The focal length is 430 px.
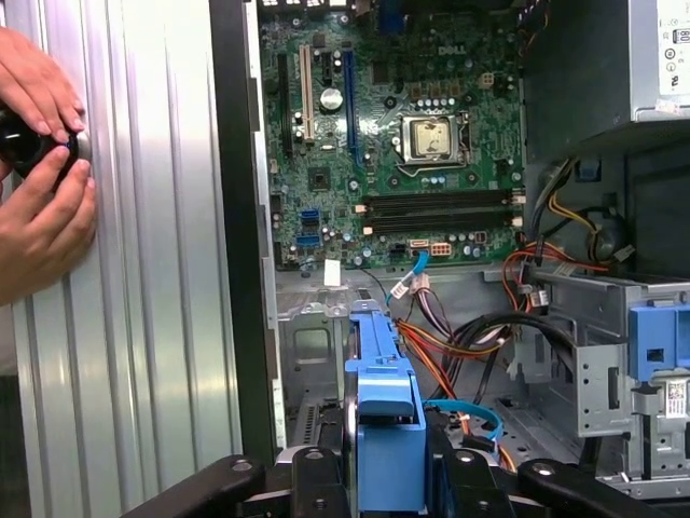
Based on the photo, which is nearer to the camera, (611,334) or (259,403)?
(259,403)

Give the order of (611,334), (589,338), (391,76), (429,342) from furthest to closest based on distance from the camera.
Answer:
(391,76), (429,342), (589,338), (611,334)

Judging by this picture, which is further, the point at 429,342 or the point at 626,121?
the point at 429,342

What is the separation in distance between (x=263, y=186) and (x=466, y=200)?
223 millimetres

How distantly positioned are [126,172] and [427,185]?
29.8 cm

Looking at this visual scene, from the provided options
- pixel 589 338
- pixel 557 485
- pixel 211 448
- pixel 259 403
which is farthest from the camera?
pixel 211 448

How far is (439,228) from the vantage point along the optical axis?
410mm

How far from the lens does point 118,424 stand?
440 mm

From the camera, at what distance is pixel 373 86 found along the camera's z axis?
0.406 metres

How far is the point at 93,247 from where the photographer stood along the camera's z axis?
1.401ft

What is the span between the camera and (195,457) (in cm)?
44.4

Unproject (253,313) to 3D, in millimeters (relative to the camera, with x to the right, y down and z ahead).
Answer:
(-55, 30, 259)

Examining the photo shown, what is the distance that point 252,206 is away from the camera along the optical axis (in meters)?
0.255

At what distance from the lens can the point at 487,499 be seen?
0.293ft

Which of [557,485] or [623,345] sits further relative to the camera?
[623,345]

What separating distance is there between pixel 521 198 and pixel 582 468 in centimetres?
22.8

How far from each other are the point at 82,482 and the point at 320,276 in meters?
0.333

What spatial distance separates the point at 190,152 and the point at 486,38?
0.306 m

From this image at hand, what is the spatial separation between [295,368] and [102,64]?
0.357 metres

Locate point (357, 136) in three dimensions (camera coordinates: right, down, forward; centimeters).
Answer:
(1.2, -12.2, 40.8)

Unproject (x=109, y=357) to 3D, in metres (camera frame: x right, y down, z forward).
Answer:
(-0.243, 0.096, 0.437)

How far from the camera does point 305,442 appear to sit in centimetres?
34.4

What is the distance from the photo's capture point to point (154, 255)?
1.407ft
